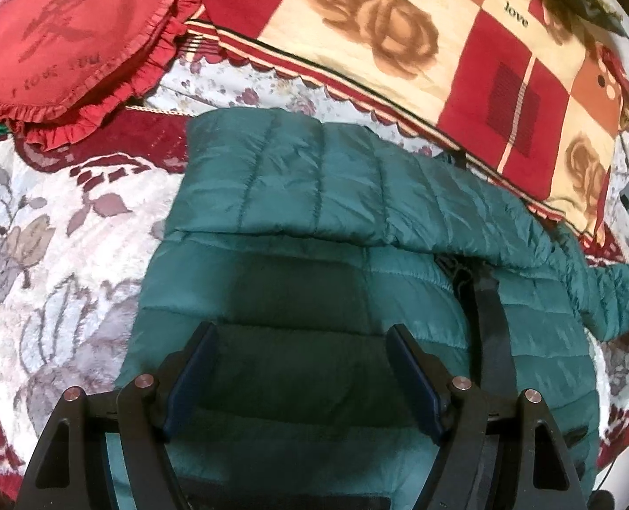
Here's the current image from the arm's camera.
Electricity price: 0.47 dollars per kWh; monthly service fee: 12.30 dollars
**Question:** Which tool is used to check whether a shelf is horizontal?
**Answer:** A spirit level

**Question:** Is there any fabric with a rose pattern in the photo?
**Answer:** Yes, the fabric at the top right has roses on it.

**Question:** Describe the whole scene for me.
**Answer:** A teal-green quilted garment is spread out on a white, grey and red floral cover. Behind it are a red ruffled cushion and a red and cream fabric with brown roses. Black gripper fingers reach in from the bottom of the view.

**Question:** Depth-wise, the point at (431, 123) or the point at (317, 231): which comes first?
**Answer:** the point at (317, 231)

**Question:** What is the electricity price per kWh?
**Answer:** The electricity price is 0.47 dollars per kWh.

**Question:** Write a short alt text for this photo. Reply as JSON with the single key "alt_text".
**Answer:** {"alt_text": "A green quilted garment lying on patterned bedding, with black gripper fingers in the foreground"}

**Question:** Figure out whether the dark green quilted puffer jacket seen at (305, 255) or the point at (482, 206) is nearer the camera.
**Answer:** I'd say the dark green quilted puffer jacket seen at (305, 255).

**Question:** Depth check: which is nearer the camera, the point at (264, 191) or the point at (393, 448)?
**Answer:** The point at (393, 448) is closer to the camera.

